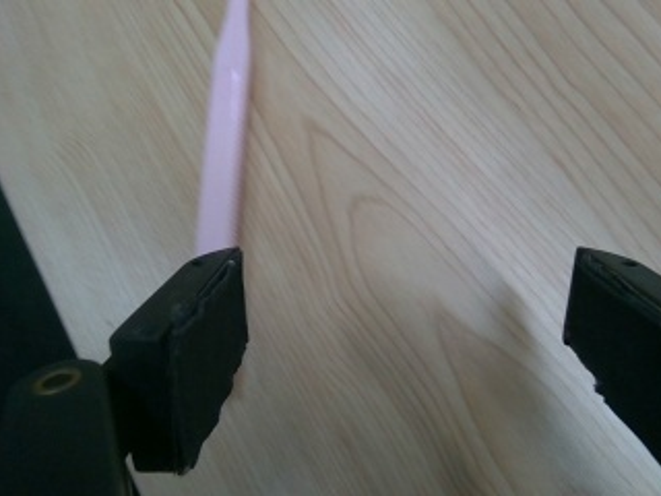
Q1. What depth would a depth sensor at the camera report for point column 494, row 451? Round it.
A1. 12 cm

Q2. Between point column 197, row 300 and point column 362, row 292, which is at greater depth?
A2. point column 362, row 292

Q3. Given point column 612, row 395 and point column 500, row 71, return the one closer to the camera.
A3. point column 612, row 395

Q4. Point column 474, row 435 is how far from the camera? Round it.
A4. 12 cm

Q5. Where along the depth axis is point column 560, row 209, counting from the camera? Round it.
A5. 13 cm

